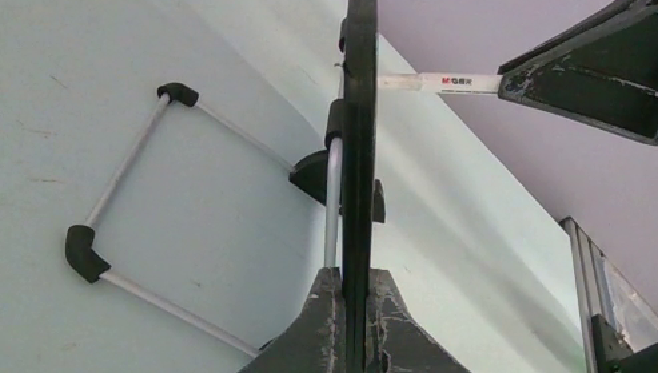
Estimate the distance between the camera and the point at 657,58. Give it in millimeters.
Answer: 263 millimeters
closer one? the point at 74,293 / the point at 170,145
Answer: the point at 74,293
I want to know how far the point at 359,304 is from the camera. Give it in millimeters.
Answer: 114 millimeters
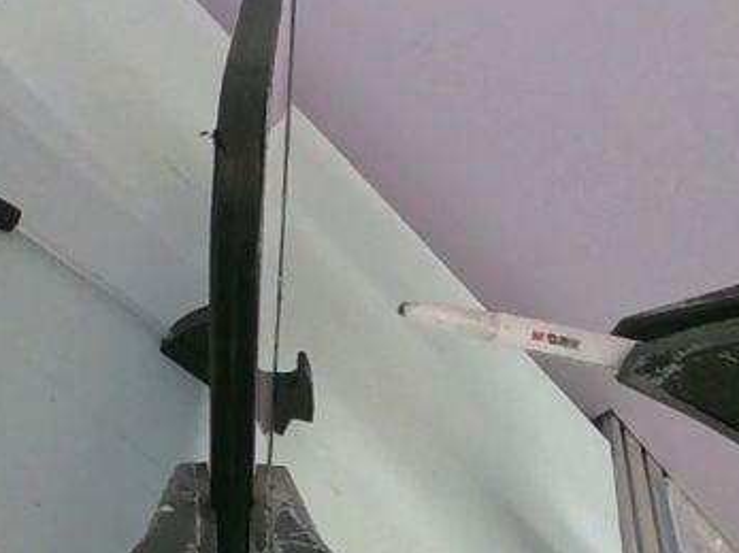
Estimate the distance between the camera and the point at 499,22. Give it in millimeters.
Answer: 727 millimeters
closer one? the point at 318,205 / the point at 339,377
Answer: the point at 339,377
I want to know how far the point at 688,347 is from the camera. Give it in millimeters.
Answer: 288 millimeters
